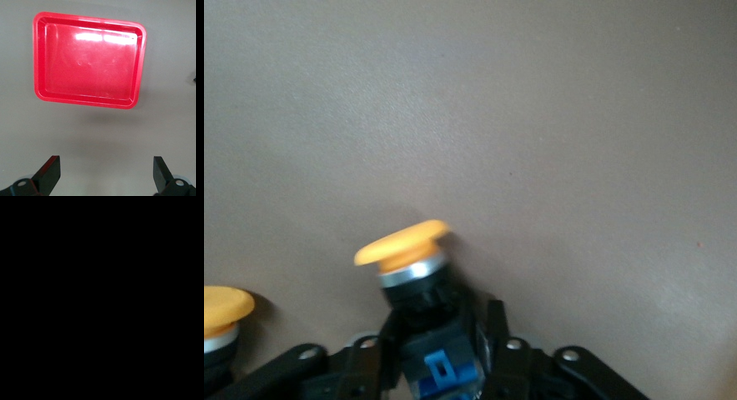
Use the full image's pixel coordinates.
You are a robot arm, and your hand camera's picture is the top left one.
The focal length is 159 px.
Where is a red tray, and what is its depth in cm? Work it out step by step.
Location: (87, 18)
Edges: (33, 55), (142, 67)
Size in the image = √((142 − 33)² + (67 − 55)²) = 110 px
Real size ≈ 33.3 cm
Distance from the camera = focal length × real size / size in the image = 159 × 33.3 / 110 = 48.1 cm
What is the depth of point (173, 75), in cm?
51.8
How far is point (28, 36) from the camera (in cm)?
48.5
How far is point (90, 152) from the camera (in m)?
0.586
